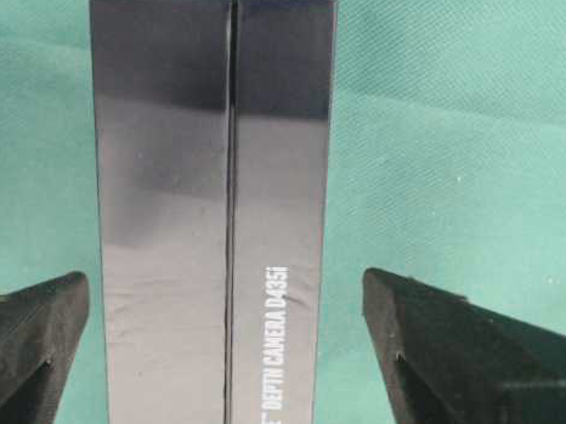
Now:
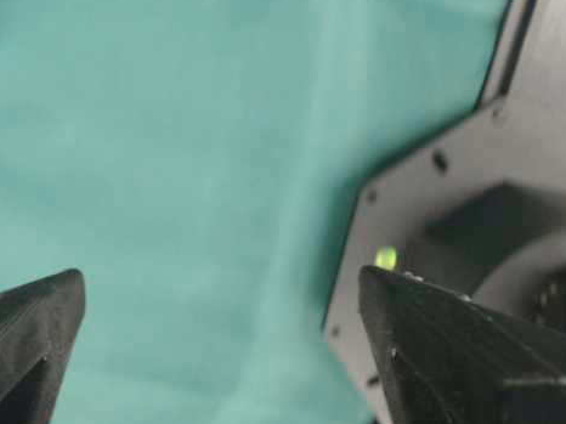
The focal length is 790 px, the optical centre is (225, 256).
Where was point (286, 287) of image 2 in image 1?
out of view
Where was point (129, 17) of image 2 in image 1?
out of view
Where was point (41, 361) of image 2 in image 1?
on the gripper
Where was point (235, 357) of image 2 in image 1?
out of view
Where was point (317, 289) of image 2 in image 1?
out of view
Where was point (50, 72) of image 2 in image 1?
out of view
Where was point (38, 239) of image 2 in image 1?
out of view
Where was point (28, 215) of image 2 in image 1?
out of view
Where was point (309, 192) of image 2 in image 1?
out of view
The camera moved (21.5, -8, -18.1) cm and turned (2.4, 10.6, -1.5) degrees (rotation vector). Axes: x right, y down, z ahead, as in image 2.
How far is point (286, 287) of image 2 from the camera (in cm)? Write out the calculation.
Match in image 1: out of view, so can't triangulate
Depth ≈ 45.1 cm
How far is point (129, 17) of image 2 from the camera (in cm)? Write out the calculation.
Match in image 1: out of view, so can't triangulate
Depth ≈ 40.1 cm
